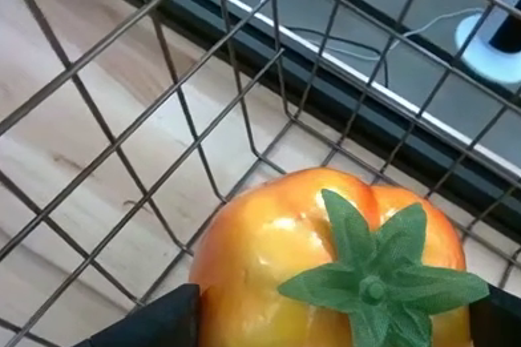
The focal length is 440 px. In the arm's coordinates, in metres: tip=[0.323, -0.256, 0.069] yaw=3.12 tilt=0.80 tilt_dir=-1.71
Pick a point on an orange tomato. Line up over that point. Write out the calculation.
Orange tomato: pixel (338, 310)
Spot straight below the gripper: (347, 309)
Offset right in the picture ≈ -0.005 m
Offset up in the picture ≈ -0.004 m
Picture right, in the arm's axes = (cos(yaw), sin(yaw)) = (cos(3.12), sin(3.12)) = (-1.000, 0.022)
Picture up, in the arm's axes = (-sin(yaw), cos(yaw)) = (-0.022, -1.000)
Move = offset right × picture right + offset up × picture up = -0.005 × (-1.000, 0.022) + (-0.004) × (-0.022, -1.000) = (0.005, 0.004) m
Goal = tip + move = (0.323, -0.256) + (0.005, 0.004) = (0.328, -0.252) m
Length of the move = √(0.005² + 0.004²) = 0.006 m
Already lined up (within 0.02 m)? 0.006 < 0.02, so yes
